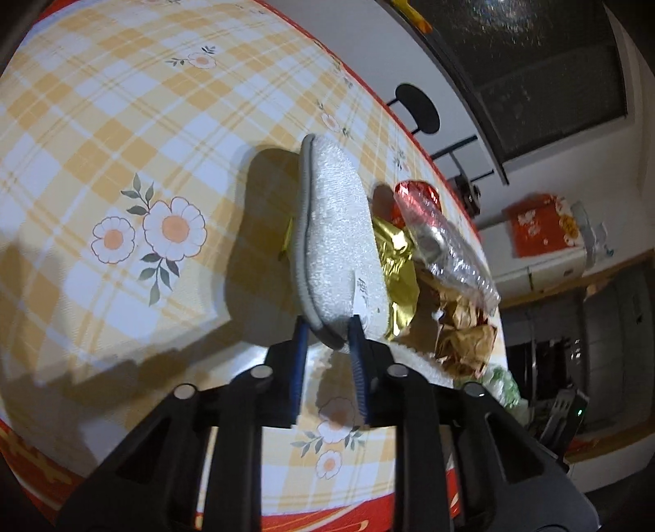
**Question:** Which of these two is further from the camera: point [163, 325], point [529, 330]?
**Answer:** point [529, 330]

**Question:** Tell me how far into the scene point [330, 306] sits, measured from the camera. Give it in centimetres. Number only.
**Answer:** 11.3

**Question:** Now find how far point [163, 325] is from point [263, 110]. Give it in centimetres. Number only.
**Answer:** 19.9

**Question:** Would you say point [339, 210] sits under 6 centimetres away from the camera? Return a boolean.
**Answer:** False

**Question:** Give me the depth of point [269, 162]. Give it in centimetres. Number only.
**Answer:** 18.8

**Question:** Along the viewing direction, how far away is point [263, 110]? Give it in centimetres. Number only.
**Answer:** 19.9

**Question:** What's the camera's distance to point [380, 138]? Give it in centimetres. Number only.
**Answer:** 36.0

